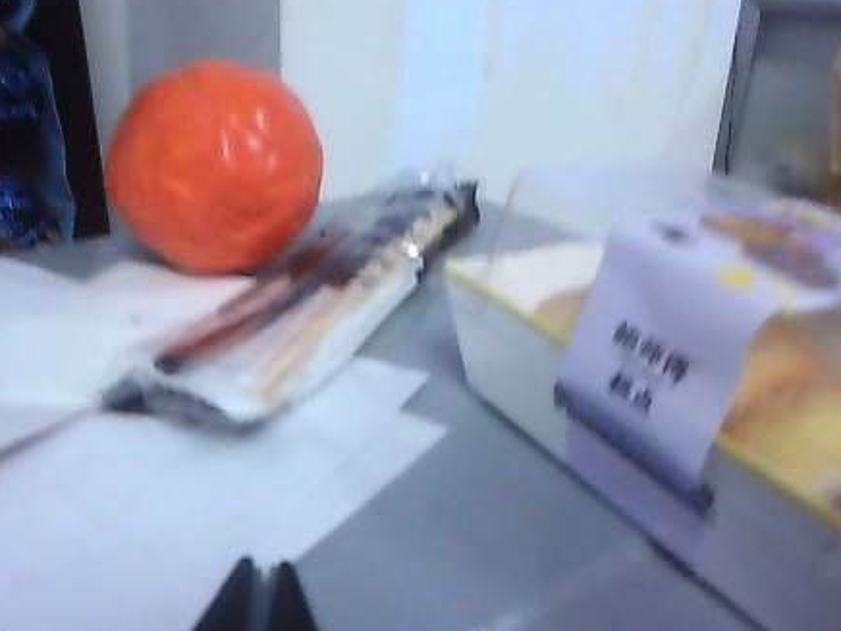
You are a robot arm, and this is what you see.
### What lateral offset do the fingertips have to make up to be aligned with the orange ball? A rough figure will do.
left by 4 centimeters

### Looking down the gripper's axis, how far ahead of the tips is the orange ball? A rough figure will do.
20 centimeters

